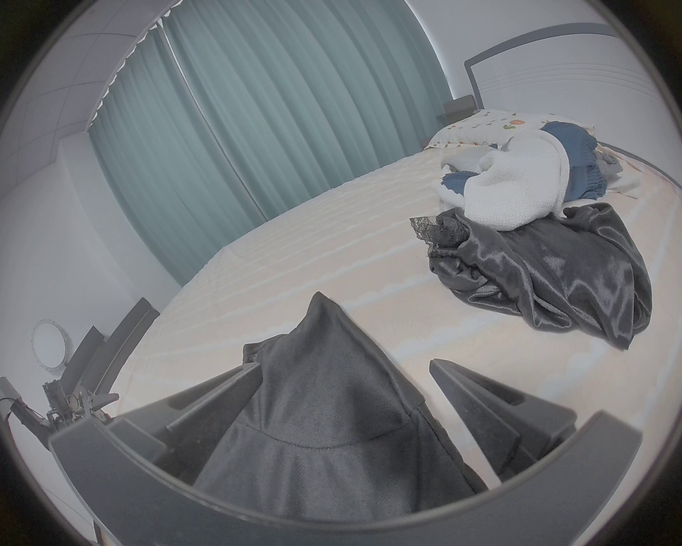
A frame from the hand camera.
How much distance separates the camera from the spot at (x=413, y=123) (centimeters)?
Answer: ~103.5 cm
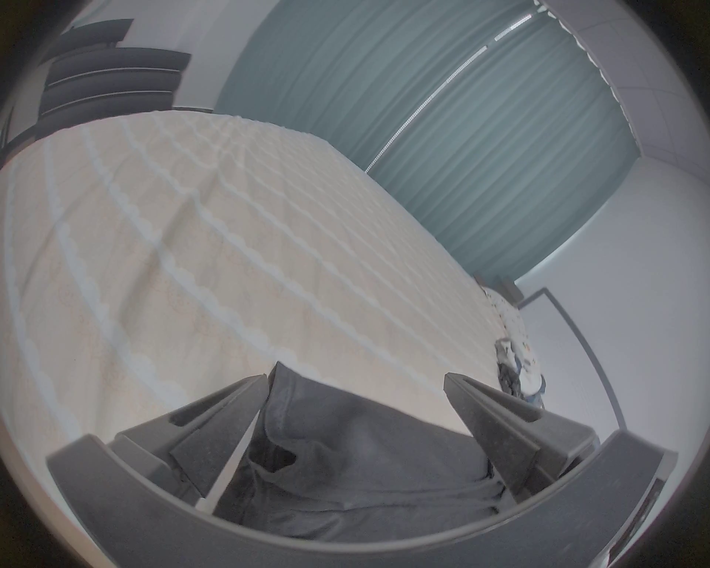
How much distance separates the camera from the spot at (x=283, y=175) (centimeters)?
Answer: ~36.9 cm
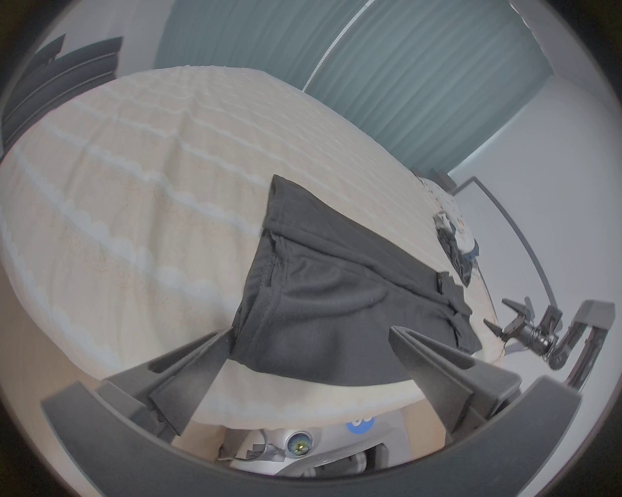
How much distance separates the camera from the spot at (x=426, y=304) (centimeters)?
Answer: ~25.7 cm
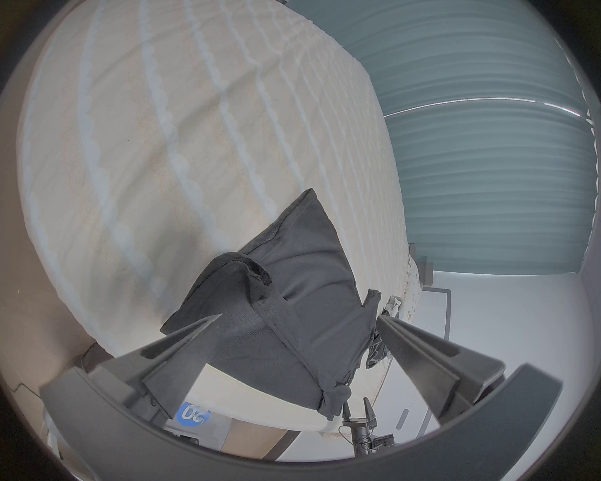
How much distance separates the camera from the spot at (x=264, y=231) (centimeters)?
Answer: ~20.0 cm
